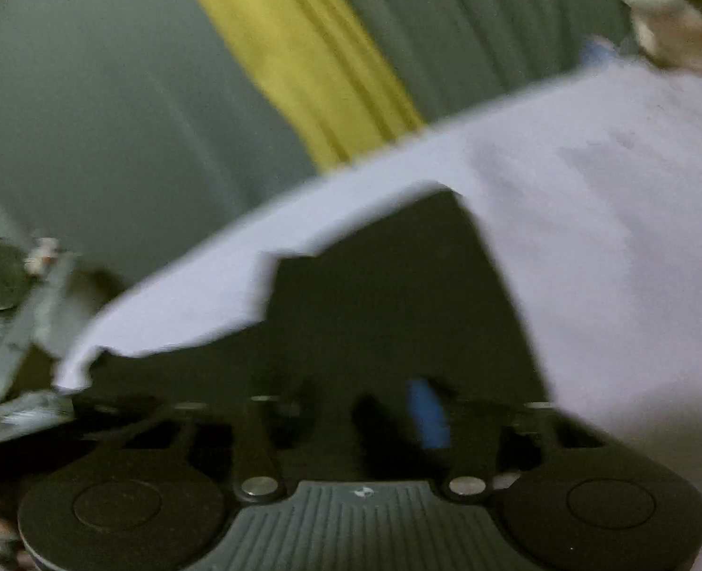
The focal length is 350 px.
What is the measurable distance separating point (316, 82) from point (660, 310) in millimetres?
1027

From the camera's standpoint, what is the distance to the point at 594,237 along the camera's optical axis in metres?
0.186

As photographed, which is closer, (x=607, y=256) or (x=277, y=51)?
(x=607, y=256)

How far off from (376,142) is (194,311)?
0.827 meters

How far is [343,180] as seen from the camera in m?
0.445

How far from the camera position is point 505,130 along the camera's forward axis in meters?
0.331

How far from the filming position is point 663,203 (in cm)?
16.6

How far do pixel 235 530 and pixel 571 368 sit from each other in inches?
6.36

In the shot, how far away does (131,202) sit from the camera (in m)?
1.255

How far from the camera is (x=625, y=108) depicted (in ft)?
0.828

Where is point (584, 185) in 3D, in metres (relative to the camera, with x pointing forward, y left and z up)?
(0.219, -0.176, 0.078)

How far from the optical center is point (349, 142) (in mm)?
1021

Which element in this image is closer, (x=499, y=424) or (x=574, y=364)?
(x=499, y=424)

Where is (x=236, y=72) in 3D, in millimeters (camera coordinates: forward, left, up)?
(900, 353, 649)

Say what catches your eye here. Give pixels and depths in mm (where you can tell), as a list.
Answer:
- sheet [595, 226]: 190 mm
- pants [387, 282]

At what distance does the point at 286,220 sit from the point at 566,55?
1123mm

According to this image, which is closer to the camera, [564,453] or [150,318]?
[564,453]

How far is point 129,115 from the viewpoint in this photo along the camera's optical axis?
0.995 m
